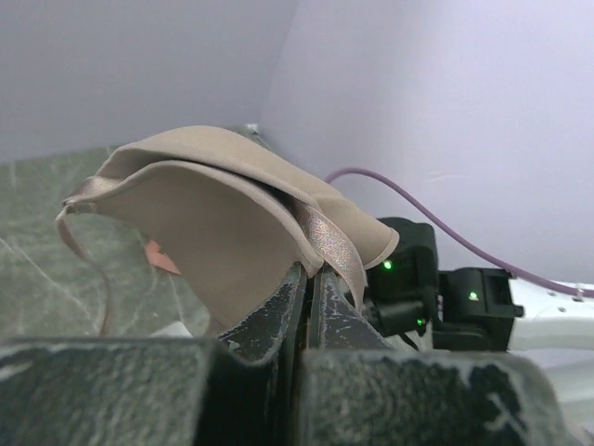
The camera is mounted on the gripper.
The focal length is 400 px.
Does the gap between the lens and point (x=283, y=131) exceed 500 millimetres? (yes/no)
yes
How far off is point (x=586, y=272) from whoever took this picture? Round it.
Approximately 62 centimetres.
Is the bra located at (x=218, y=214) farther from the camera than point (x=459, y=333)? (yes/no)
no
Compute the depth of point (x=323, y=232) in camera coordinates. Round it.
Maybe 14 centimetres.
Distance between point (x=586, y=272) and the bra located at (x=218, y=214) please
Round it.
roughly 69 centimetres
